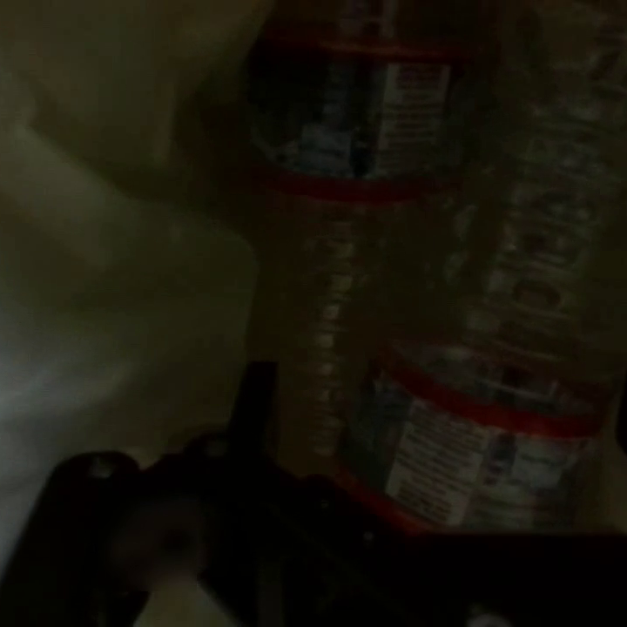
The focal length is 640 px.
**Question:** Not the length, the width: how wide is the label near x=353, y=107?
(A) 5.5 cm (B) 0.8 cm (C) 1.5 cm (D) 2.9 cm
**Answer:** (D) 2.9 cm

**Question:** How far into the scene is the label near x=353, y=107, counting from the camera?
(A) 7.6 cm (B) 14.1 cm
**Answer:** (B) 14.1 cm

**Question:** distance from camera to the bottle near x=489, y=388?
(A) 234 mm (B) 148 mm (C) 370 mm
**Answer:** (B) 148 mm

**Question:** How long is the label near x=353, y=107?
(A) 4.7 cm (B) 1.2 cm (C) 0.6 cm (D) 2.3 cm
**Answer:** (A) 4.7 cm

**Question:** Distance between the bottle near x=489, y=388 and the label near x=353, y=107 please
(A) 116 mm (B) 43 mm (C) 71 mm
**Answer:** (C) 71 mm

